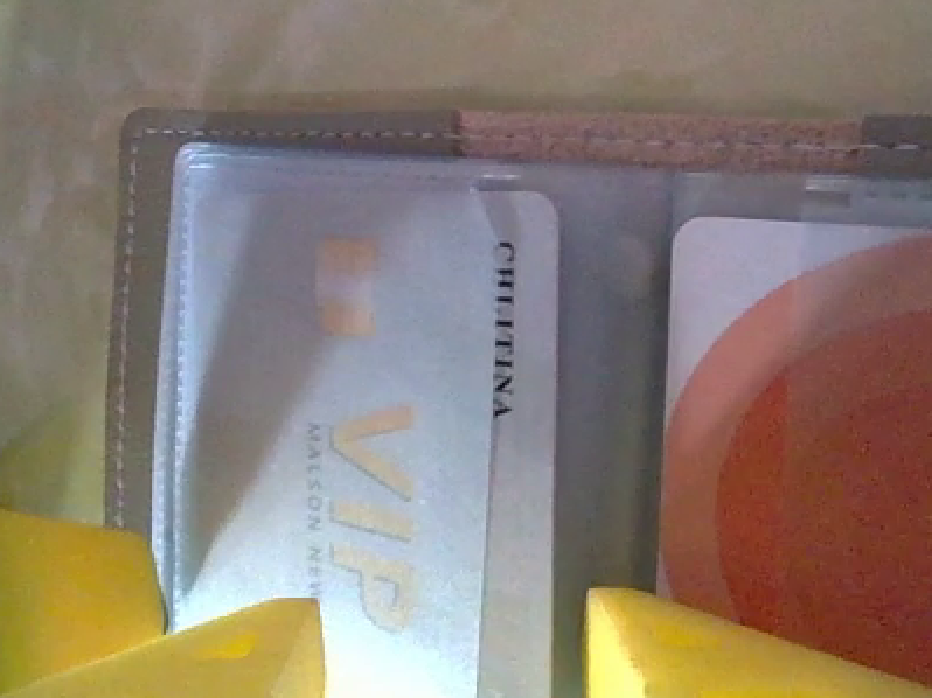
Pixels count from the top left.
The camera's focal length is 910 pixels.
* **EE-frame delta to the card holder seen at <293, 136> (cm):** left 2.2, up 3.8, forward 5.1
